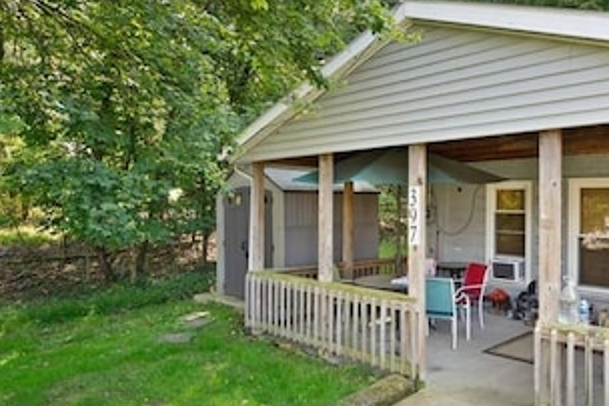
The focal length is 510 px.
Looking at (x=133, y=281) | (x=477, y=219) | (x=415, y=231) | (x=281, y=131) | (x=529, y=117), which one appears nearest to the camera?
(x=529, y=117)

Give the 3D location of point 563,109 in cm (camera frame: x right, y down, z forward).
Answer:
(209, -76, 376)

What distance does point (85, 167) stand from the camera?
6.54m

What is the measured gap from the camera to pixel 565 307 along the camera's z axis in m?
4.67

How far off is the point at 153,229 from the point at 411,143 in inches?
195

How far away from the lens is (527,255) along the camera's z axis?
7.69 metres

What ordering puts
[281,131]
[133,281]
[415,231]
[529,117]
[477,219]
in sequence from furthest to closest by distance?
[133,281] > [477,219] > [281,131] > [415,231] > [529,117]

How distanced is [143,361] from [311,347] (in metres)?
1.97

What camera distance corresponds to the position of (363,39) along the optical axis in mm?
5425

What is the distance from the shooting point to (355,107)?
5798 mm

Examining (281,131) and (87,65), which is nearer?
(87,65)

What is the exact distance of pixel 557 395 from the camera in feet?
12.7

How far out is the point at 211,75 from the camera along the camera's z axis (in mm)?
6716

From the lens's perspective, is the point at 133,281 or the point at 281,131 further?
the point at 133,281

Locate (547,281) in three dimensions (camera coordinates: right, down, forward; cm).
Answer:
(202, 65, 395)

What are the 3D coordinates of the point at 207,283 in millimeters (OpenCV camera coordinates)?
(-1889, 1674, 11534)

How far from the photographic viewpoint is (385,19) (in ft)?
14.4

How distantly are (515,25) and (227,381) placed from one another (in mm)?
4526

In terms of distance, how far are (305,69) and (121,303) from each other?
6852 mm

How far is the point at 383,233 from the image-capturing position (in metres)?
19.7

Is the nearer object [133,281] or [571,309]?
[571,309]

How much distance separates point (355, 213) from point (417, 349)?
17.2ft

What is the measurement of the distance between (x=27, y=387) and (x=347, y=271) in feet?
14.7
